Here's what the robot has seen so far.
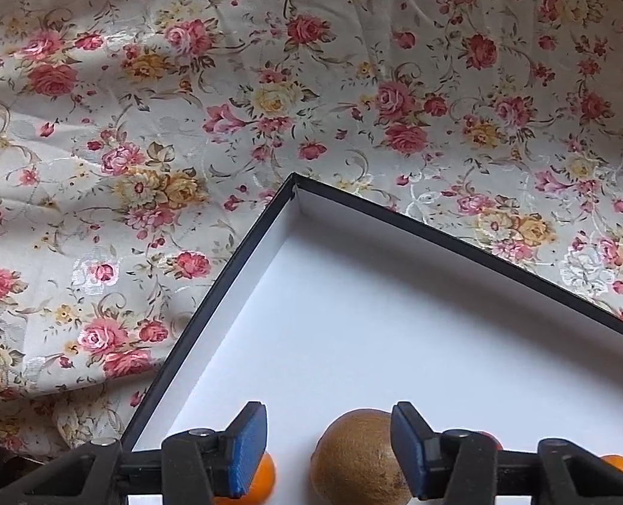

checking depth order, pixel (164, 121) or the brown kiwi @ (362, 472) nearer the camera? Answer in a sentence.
The nearer to the camera, of pixel (164, 121) and the brown kiwi @ (362, 472), is the brown kiwi @ (362, 472).

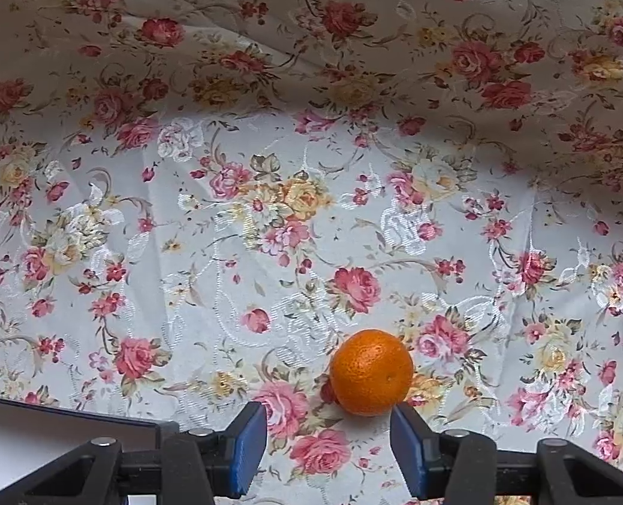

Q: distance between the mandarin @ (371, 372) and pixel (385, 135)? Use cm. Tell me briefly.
From the mandarin @ (371, 372) to pixel (385, 135) it is 15.3 cm.

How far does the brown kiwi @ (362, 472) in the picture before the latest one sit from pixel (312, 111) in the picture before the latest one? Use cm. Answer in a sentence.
Measured point to point, pixel (312, 111) in the picture before the latest one and the brown kiwi @ (362, 472) in the picture before the latest one are 22.5 cm apart.

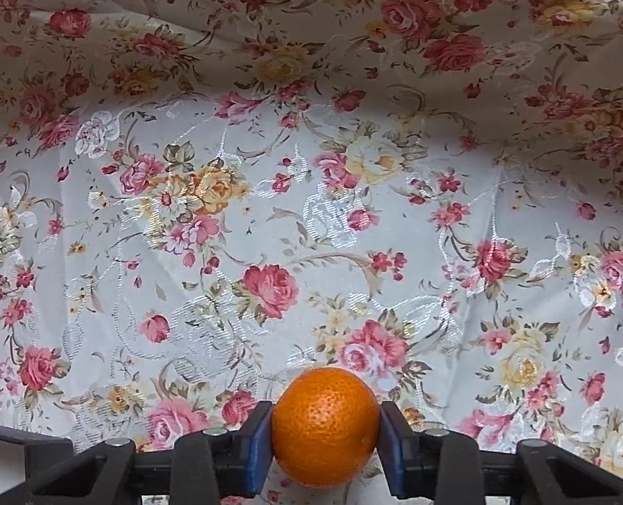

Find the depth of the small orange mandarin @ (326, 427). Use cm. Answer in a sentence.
In this image, the depth of the small orange mandarin @ (326, 427) is roughly 12.4 cm.

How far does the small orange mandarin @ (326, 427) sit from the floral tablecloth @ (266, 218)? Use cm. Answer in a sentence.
The segment joining the floral tablecloth @ (266, 218) and the small orange mandarin @ (326, 427) has a length of 11.3 cm.

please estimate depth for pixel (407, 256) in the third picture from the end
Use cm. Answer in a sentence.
Pixel (407, 256) in the third picture from the end is at a depth of 26.1 cm.

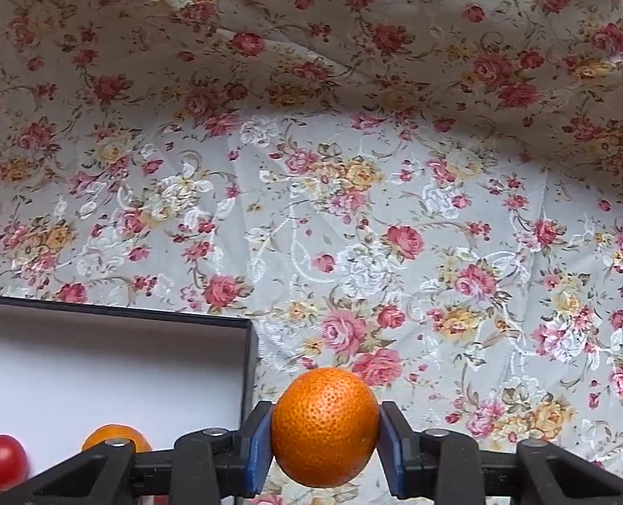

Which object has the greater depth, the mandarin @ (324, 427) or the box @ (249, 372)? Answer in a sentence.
Of the mandarin @ (324, 427) and the box @ (249, 372), the one with the larger depth is the box.

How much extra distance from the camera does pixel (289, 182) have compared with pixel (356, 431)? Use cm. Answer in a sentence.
Seen from the camera, pixel (289, 182) lies further off than pixel (356, 431) by about 18.7 cm.

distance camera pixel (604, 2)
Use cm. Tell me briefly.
The distance from the camera to pixel (604, 2) is 22.6 cm.

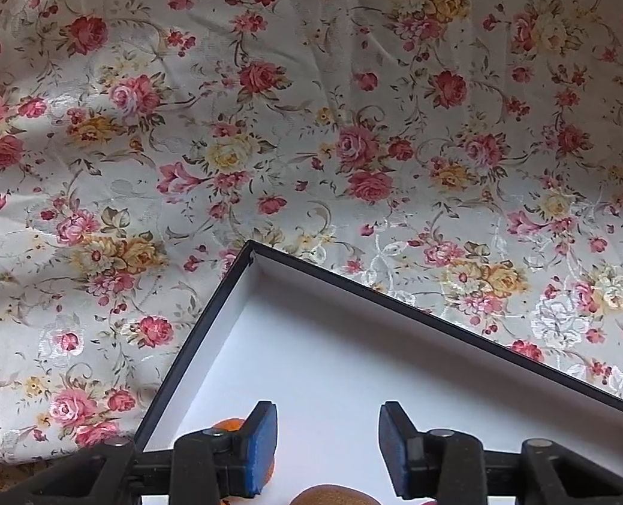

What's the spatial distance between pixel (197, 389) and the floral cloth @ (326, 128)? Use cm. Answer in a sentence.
The distance separating pixel (197, 389) and the floral cloth @ (326, 128) is roughly 18.0 cm.

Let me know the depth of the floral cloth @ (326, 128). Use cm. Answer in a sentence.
The floral cloth @ (326, 128) has a depth from the camera of 28.2 cm.

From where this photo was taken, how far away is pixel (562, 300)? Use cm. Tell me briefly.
Along the camera's viewing axis, pixel (562, 300) is 26.6 cm out.

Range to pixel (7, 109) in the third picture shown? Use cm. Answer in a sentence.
Pixel (7, 109) in the third picture shown has a depth from the camera of 23.1 cm.

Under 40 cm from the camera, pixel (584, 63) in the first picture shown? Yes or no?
Yes

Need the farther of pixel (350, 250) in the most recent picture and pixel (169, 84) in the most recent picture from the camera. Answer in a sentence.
From the camera's viewpoint, the farther of pixel (350, 250) in the most recent picture and pixel (169, 84) in the most recent picture is pixel (350, 250) in the most recent picture.

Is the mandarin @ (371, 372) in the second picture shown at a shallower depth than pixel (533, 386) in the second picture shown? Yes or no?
Yes

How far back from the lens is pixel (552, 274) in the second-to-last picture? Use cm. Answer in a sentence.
Measured from the camera, pixel (552, 274) in the second-to-last picture is 27.8 cm away.

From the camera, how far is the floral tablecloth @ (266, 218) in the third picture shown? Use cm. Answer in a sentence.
The depth of the floral tablecloth @ (266, 218) in the third picture shown is 21.1 cm.

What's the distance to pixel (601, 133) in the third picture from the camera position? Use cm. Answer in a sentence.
The z-distance from the camera to pixel (601, 133) in the third picture is 20.5 cm.

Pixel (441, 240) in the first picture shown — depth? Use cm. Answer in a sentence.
Pixel (441, 240) in the first picture shown sits 23.4 cm from the camera.

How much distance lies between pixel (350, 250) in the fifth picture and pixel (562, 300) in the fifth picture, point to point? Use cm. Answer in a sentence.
Going straight from pixel (350, 250) in the fifth picture to pixel (562, 300) in the fifth picture covers 14.9 cm.

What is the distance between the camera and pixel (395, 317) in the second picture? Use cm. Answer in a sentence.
From the lens, pixel (395, 317) in the second picture is about 22.9 cm away.

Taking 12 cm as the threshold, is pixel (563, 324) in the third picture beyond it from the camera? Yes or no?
Yes

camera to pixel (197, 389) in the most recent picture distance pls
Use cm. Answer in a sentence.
Pixel (197, 389) in the most recent picture has a depth from the camera of 24.9 cm.

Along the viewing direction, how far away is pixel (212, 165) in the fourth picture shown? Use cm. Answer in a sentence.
Measured from the camera, pixel (212, 165) in the fourth picture shown is 32.2 cm away.

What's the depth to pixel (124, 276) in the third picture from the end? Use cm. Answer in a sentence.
The distance from the camera to pixel (124, 276) in the third picture from the end comes out to 20.0 cm.

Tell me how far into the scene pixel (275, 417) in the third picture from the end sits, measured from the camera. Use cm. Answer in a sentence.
Seen from the camera, pixel (275, 417) in the third picture from the end lies at a depth of 13.1 cm.

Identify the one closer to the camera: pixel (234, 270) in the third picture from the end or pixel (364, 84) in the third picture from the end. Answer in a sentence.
Of the two, pixel (234, 270) in the third picture from the end and pixel (364, 84) in the third picture from the end, the one nearest the camera is pixel (234, 270) in the third picture from the end.

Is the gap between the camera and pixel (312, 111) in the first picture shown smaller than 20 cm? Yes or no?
No

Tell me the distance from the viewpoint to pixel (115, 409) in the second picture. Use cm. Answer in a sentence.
The distance from the camera to pixel (115, 409) in the second picture comes out to 20.4 cm.

